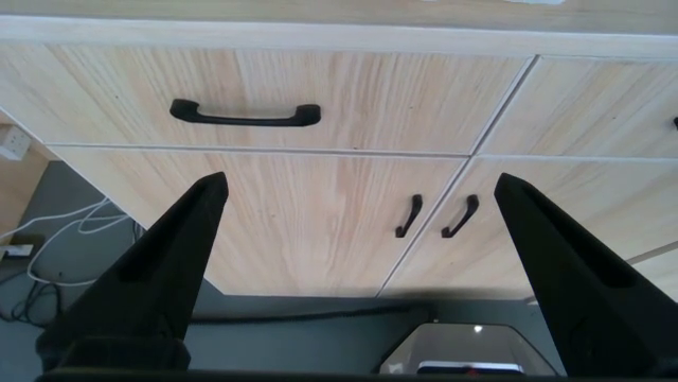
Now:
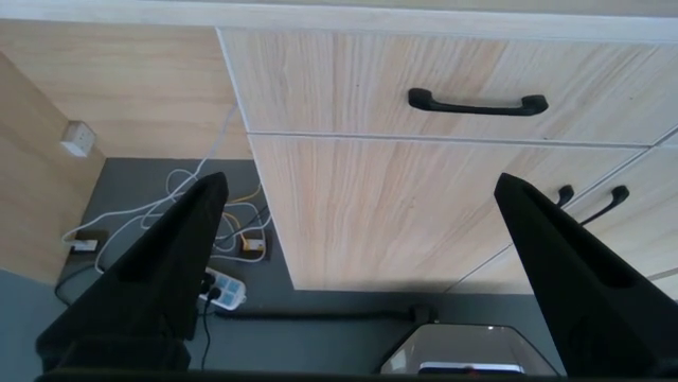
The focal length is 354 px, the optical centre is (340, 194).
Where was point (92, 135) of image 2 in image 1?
[28, 139]
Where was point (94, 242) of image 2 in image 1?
[30, 247]
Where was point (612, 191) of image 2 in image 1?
[467, 200]
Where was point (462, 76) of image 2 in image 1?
[216, 87]
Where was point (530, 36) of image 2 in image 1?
[250, 45]
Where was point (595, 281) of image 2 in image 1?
on the gripper
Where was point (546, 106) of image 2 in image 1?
[319, 116]
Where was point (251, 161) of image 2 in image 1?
hidden
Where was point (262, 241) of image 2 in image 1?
hidden
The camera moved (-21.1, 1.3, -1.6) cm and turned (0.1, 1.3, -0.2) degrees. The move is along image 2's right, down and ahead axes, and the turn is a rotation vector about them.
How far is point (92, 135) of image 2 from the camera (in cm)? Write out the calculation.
Match in image 1: (28, 139)
Lens distortion: small
Corrected for the turn = (28, 139) rotated by (-0.1, -1.3, 0.2) degrees = (14, 137)
Shift in x = 14 - 92 = -78 px
Pixels from centre = 14 - 340 = -326 px
Depth = (focal length × move right - pixels from centre × move ahead) / shift = (354 × (-21.1) - (-326) × (-1.6)) / (-78) = (-7469.4 - 521.6) / (-78) = -7991 / (-78) = 102.4 cm
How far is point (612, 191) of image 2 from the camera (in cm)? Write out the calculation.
Match in image 1: (467, 200)
Lens distortion: small
Corrected for the turn = (467, 200) rotated by (-0.1, -1.3, 0.2) degrees = (458, 201)
Shift in x = 458 - 612 = -154 px
Pixels from centre = 458 - 340 = 118 px
Depth = (focal length × move right - pixels from centre × move ahead) / shift = (354 × (-21.1) - 118 × (-1.6)) / (-154) = (-7469.4 - (-188.8)) / (-154) = -7280.6 / (-154) = 47.3 cm
